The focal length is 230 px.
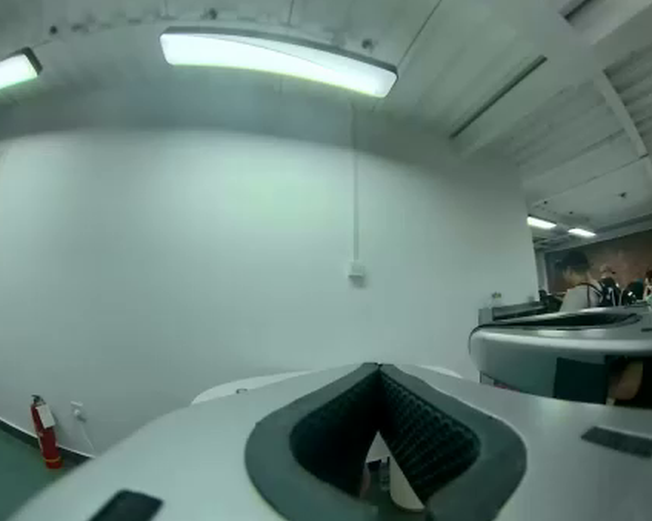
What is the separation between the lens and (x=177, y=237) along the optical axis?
121.1cm

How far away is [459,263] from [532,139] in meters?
1.46

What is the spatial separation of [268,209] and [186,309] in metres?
0.70

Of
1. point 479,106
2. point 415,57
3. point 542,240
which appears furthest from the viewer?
point 542,240

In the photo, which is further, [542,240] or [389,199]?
[542,240]

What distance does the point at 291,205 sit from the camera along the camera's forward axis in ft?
4.40

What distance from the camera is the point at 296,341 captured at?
1.25m

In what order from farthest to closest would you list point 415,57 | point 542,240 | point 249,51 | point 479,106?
point 542,240
point 479,106
point 415,57
point 249,51

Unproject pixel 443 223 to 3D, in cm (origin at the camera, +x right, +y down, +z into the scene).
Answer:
(84.4, -27.0, 151.7)

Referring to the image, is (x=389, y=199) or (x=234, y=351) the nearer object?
(x=234, y=351)

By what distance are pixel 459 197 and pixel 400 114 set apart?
803mm

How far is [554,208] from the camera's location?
104.59 inches

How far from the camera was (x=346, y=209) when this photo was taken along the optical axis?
139.6 cm

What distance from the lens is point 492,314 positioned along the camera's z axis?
4.458 feet

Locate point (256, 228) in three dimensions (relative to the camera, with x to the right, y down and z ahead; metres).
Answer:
(-0.391, -0.177, 1.293)

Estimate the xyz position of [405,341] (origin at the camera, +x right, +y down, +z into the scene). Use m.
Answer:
(0.482, 0.520, 1.352)

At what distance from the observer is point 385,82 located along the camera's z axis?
930 mm

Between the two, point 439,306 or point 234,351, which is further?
point 439,306

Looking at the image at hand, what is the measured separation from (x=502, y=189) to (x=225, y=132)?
229.9 cm

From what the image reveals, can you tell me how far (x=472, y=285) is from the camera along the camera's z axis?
1500mm

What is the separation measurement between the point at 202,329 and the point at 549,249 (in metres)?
5.75

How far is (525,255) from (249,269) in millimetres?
2280

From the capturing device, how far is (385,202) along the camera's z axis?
1.45 m
